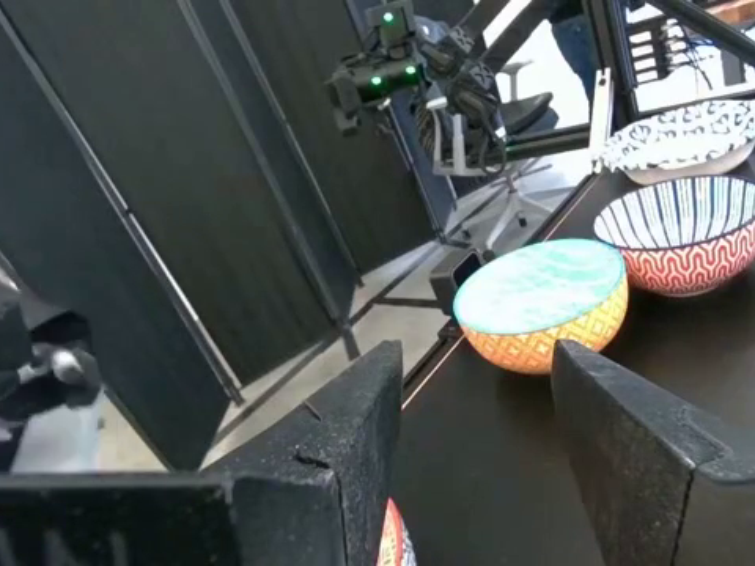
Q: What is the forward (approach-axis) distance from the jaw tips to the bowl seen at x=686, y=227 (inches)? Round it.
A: Around 12 inches forward.
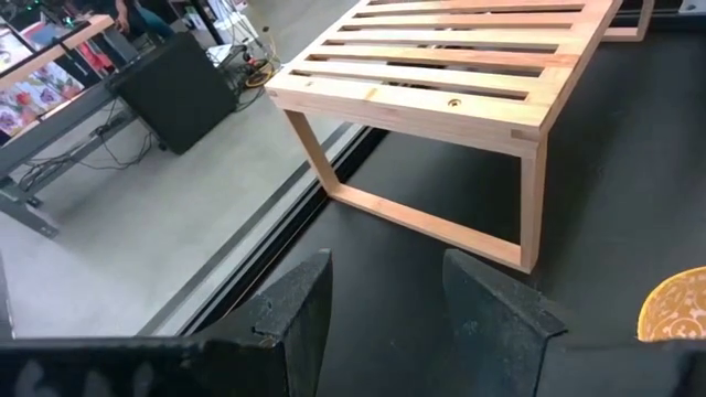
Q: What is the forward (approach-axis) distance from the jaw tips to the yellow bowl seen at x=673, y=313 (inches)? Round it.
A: Around 4 inches forward.
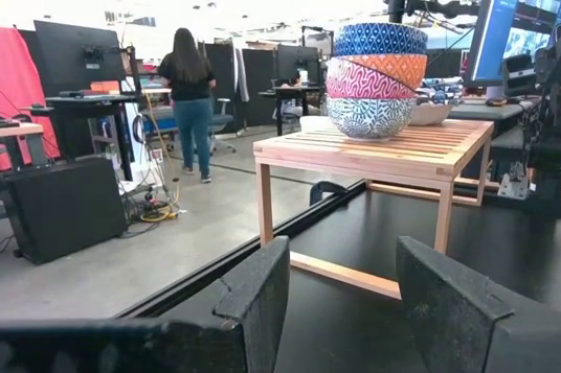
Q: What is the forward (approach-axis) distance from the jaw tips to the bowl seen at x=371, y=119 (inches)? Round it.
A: Around 12 inches forward.
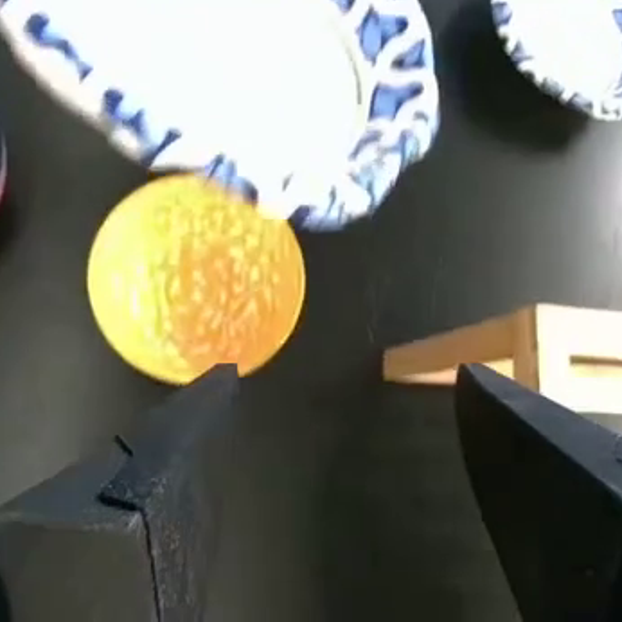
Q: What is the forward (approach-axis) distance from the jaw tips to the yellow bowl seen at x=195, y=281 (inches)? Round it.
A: Around 10 inches forward.
